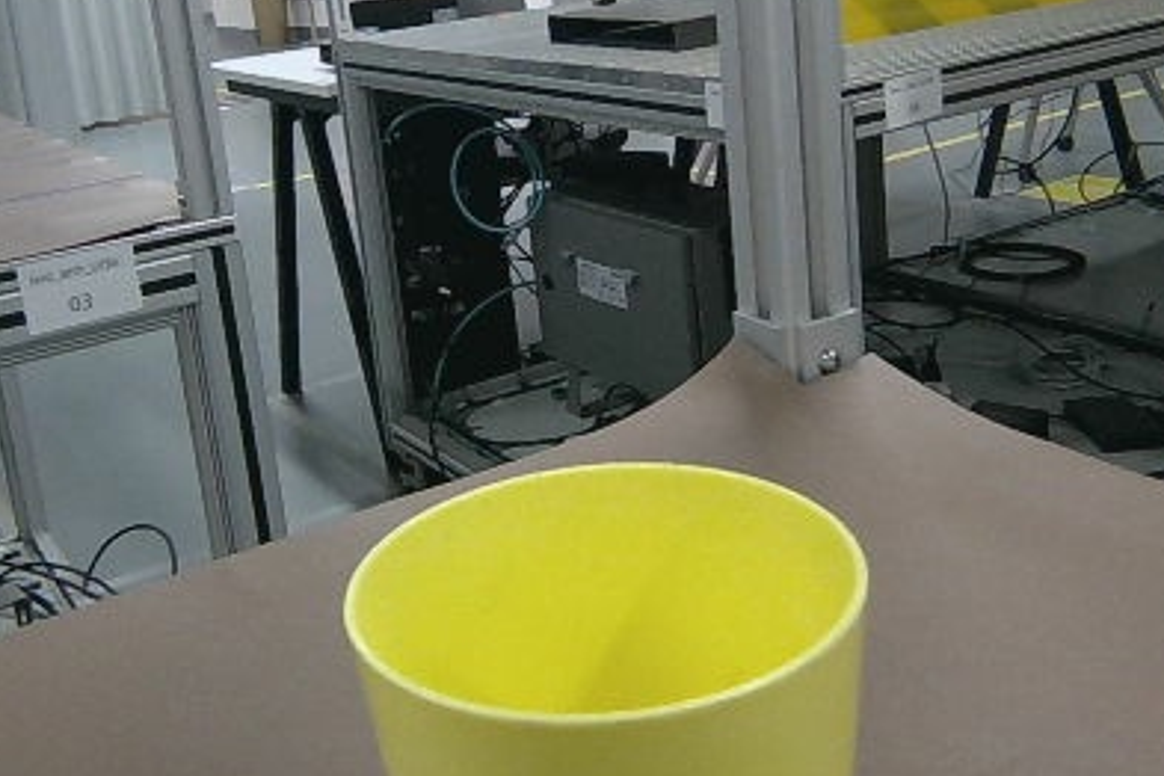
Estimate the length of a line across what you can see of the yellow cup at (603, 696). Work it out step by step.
Physical size: about 6.8 cm
Edge pixels: (368, 696), (857, 696)
Size in pixels = 857 - 368 = 489 px
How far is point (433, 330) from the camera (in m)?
2.53
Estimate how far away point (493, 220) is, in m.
2.54
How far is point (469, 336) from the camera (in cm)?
258.2
